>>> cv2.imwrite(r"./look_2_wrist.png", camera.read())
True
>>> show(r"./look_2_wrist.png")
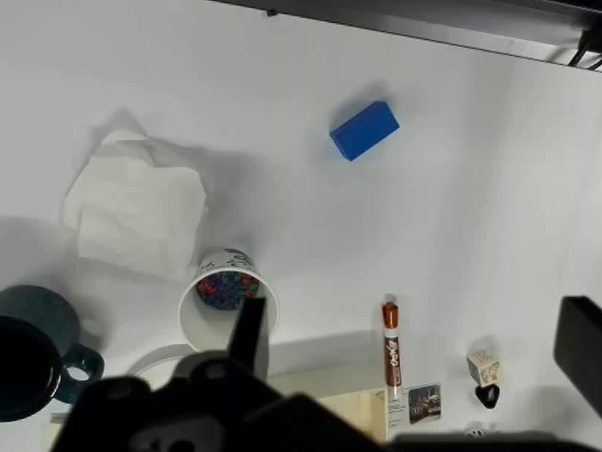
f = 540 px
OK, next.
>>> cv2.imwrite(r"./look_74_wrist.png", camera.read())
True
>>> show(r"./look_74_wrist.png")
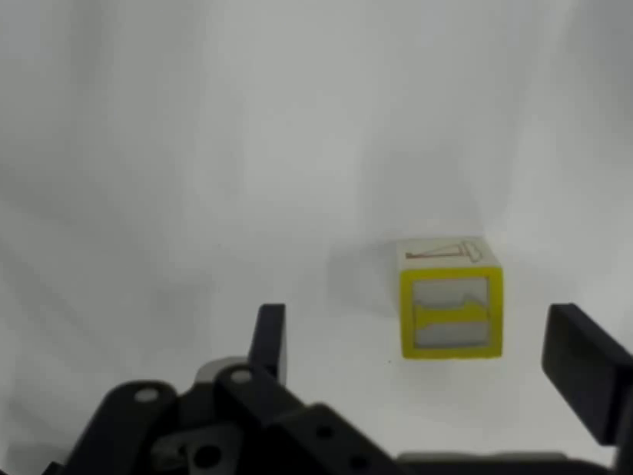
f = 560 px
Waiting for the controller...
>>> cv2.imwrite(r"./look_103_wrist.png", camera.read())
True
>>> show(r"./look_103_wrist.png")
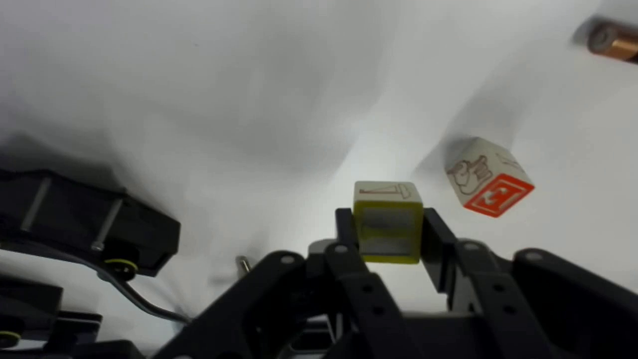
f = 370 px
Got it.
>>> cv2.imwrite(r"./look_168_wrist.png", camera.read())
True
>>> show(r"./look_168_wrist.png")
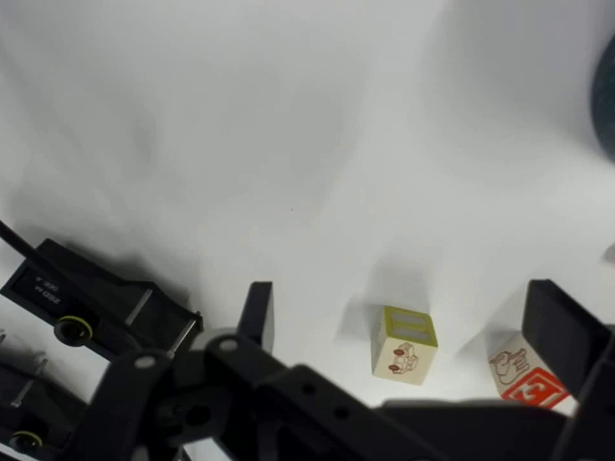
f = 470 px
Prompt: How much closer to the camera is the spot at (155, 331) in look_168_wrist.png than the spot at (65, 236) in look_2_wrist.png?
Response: 28.7 centimetres

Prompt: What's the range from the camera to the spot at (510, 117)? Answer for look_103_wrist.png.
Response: 20.4 centimetres

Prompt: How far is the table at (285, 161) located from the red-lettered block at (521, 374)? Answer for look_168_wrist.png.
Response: 17.6 centimetres

